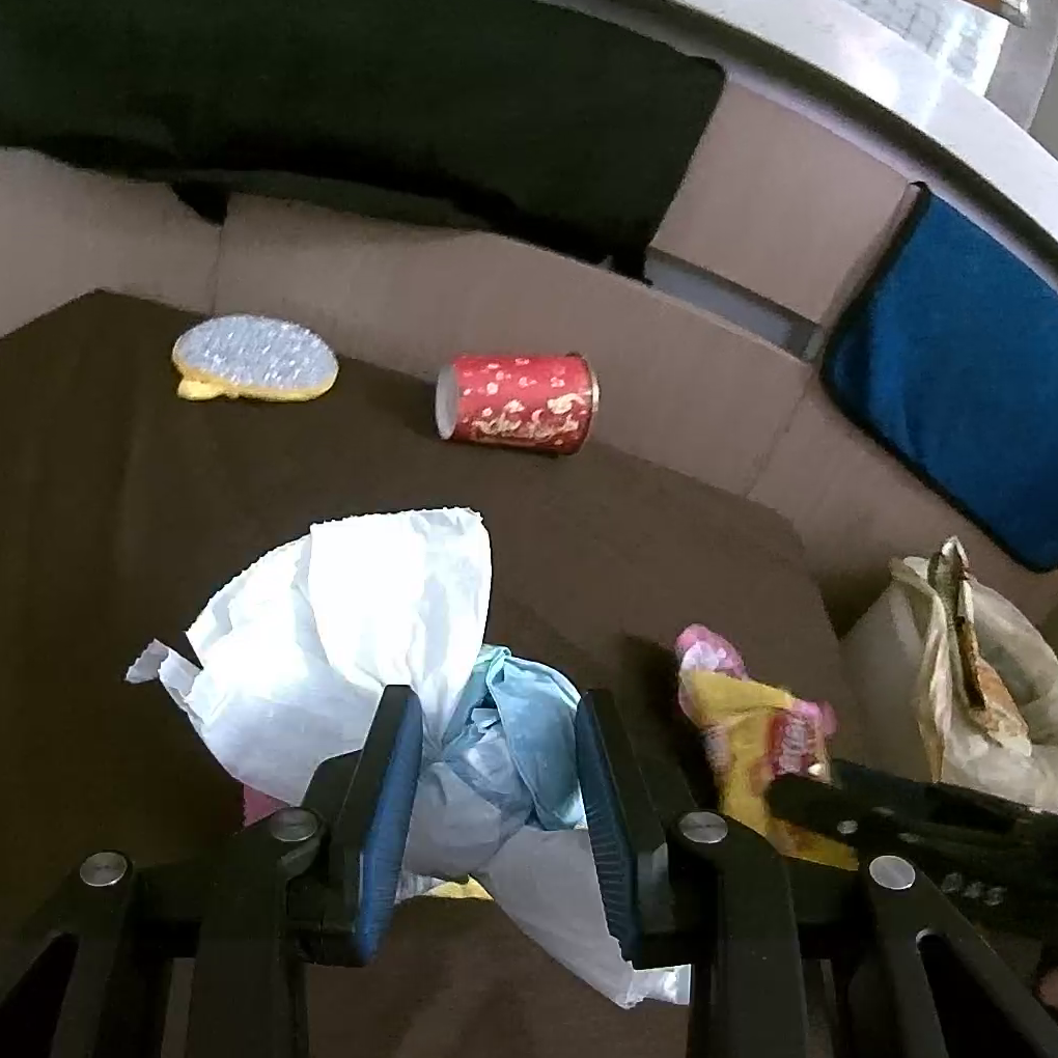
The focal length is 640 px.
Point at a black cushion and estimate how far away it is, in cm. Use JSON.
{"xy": [307, 96], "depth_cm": 31.5}
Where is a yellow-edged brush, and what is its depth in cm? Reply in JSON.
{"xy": [255, 361], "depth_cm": 36.0}
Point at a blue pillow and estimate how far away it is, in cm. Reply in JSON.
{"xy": [992, 387], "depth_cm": 36.8}
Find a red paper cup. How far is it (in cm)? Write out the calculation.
Location: (520, 402)
Opposite edges: (516, 356), (516, 449)
Span in pixels = 449 − 356 = 93 px
True span ≈ 5.6 cm
Depth = focal length × true span ÷ span in pixels = 640 × 5.6 ÷ 93 = 38.5 cm
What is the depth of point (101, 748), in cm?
17.1
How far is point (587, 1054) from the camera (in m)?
0.145
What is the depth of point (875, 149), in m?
0.303
